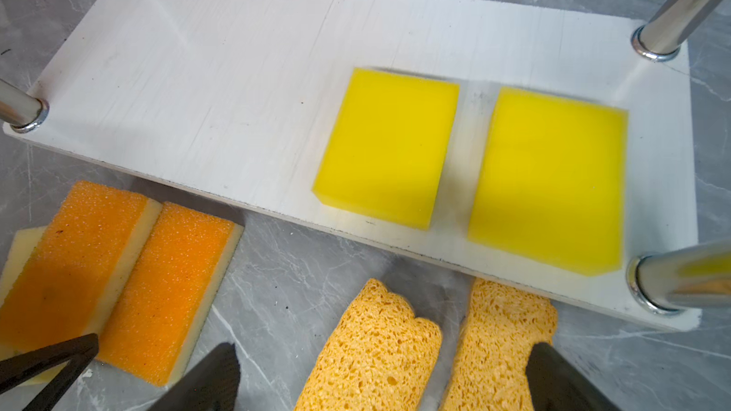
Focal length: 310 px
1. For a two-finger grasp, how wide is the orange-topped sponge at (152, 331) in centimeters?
The width of the orange-topped sponge at (152, 331) is 7cm.
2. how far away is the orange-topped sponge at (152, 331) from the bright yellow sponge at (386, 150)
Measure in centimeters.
Measured in 3D, the distance from the bright yellow sponge at (386, 150) to the orange-topped sponge at (152, 331) is 22cm.
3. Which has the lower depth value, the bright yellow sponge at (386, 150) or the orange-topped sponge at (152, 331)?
Comparing how far the bright yellow sponge at (386, 150) and the orange-topped sponge at (152, 331) are from the camera, the nearer is the bright yellow sponge.
